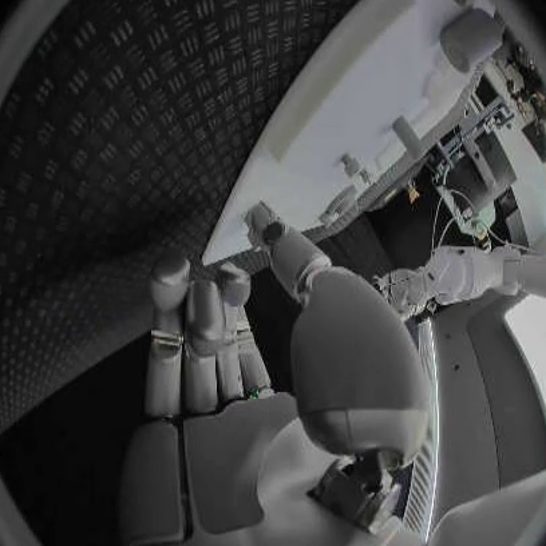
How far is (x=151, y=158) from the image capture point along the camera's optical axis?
0.213 ft

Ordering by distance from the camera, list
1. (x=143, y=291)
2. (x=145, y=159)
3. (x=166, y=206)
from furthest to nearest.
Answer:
(x=143, y=291), (x=166, y=206), (x=145, y=159)

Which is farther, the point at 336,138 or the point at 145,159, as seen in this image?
the point at 336,138

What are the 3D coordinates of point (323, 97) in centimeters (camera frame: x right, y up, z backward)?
(2.5, 7.3, -7.5)

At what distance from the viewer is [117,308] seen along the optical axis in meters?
0.123

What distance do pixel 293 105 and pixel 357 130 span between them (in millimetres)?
68

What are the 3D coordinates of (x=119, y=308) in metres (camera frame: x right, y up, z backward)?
(-0.138, -0.023, -0.127)

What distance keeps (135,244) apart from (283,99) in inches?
4.32

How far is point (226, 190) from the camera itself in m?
0.119

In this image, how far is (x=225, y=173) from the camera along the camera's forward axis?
0.345 feet

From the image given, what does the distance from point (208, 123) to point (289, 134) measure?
4.4cm

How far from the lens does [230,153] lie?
0.314ft

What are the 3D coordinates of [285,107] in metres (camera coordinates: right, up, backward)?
(0.007, 0.071, -0.082)

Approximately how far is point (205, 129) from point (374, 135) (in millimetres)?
152

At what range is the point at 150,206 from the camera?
84 millimetres

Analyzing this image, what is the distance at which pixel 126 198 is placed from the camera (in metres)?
0.068

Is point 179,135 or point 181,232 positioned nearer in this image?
point 179,135

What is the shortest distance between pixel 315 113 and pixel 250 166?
4.5 cm

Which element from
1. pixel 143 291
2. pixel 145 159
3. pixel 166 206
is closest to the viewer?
pixel 145 159

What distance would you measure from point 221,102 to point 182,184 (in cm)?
4.1

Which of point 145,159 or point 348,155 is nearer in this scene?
point 145,159

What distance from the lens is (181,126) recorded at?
0.063m

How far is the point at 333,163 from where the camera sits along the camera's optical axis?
0.482 feet
